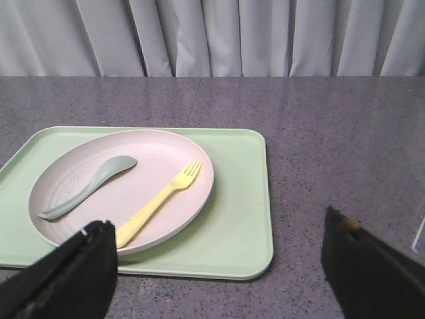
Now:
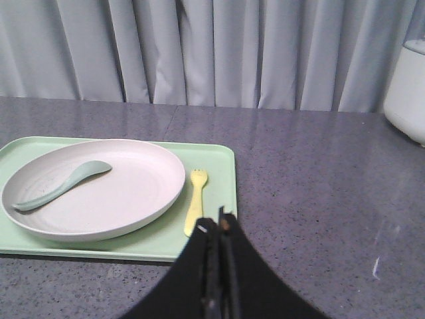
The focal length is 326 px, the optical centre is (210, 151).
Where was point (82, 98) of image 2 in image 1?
[103, 75]
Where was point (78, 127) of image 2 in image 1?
[100, 111]
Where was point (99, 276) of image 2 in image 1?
[130, 293]
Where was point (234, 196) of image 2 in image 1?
[267, 193]
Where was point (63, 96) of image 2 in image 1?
[83, 72]
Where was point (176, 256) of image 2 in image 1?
[208, 272]
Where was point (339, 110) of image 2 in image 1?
[382, 75]
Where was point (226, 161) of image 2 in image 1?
[257, 148]
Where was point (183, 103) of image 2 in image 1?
[207, 74]
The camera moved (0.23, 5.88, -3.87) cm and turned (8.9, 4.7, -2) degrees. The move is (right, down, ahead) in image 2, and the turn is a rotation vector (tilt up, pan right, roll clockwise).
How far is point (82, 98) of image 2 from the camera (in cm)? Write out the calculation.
Same point in image 1: (103, 75)
Lens distortion: small
Corrected for the turn = (103, 75) rotated by (-8.9, -4.7, 2) degrees = (77, 121)
Parallax in y = 121 − 98 = 23 px
Pixels from centre = 121 − 151 = -30 px
Depth = (focal length × move down − pixels from centre × move ahead) / parallax = (326 × 5.88 − (-30) × (-3.87)) / 23 = (1916.88 − 116.1) / 23 = 1800.78 / 23 = 78.3 cm
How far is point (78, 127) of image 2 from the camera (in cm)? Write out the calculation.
Same point in image 1: (100, 111)
Lens distortion: small
Corrected for the turn = (100, 111) rotated by (-8.9, -4.7, 2) degrees = (71, 157)
Parallax in y = 157 − 127 = 30 px
Pixels from centre = 157 − 151 = 6 px
Depth = (focal length × move down − pixels from centre × move ahead) / parallax = (326 × 5.88 − 6 × (-3.87)) / 30 = (1916.88 − (-23.22)) / 30 = 1940.1 / 30 = 64.7 cm
